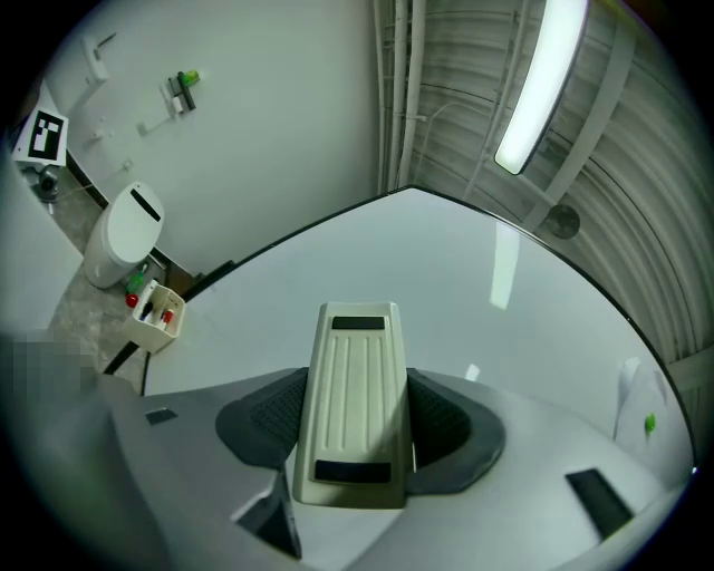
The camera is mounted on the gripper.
the spot at pixel (440,251) depth from viewpoint: 0.237 metres
real distance the spot at pixel (440,251) to the spot at pixel (341,174): 1.874 metres
the spot at pixel (340,308) depth value: 0.103 metres
